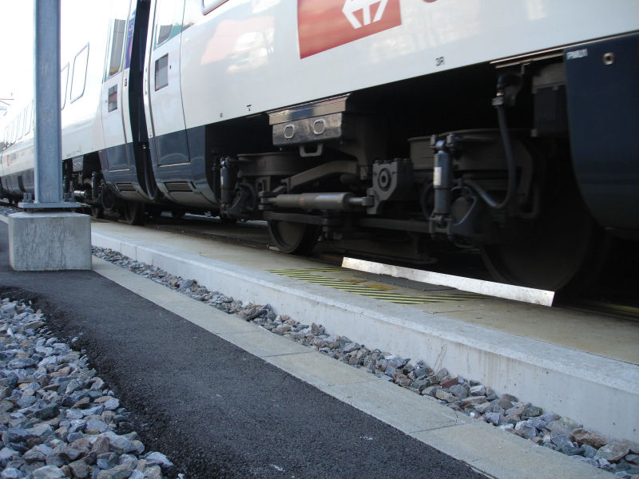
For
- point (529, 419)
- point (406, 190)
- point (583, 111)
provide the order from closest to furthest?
point (529, 419)
point (583, 111)
point (406, 190)

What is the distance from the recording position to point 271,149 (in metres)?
7.71

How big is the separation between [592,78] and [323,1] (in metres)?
2.43

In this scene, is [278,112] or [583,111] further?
[278,112]

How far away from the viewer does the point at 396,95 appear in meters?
5.14

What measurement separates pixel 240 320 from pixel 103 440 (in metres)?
2.04

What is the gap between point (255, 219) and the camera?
24.4 ft

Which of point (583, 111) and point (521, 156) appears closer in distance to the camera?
point (583, 111)

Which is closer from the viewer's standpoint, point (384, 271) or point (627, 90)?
point (627, 90)

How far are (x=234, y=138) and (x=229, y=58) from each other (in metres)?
1.22

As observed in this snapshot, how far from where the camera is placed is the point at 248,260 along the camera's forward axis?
6531 mm

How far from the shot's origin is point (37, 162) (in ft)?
22.4

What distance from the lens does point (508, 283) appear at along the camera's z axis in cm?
464

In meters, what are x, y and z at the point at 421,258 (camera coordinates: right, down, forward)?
(0.88, 0.16, 5.34)

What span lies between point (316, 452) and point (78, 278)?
4403 millimetres

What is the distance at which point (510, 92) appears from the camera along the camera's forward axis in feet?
11.7

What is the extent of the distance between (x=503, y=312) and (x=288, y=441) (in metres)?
2.09

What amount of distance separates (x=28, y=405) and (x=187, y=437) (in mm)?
918

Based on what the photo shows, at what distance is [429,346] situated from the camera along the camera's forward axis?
3156mm

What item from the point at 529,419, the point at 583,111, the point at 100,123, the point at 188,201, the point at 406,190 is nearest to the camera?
the point at 529,419

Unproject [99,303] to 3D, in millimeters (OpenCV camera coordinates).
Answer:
(-1663, 486, 4648)

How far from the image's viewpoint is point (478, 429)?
2.38m

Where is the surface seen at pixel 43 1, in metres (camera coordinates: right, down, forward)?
(-3.00, -2.59, 6.70)
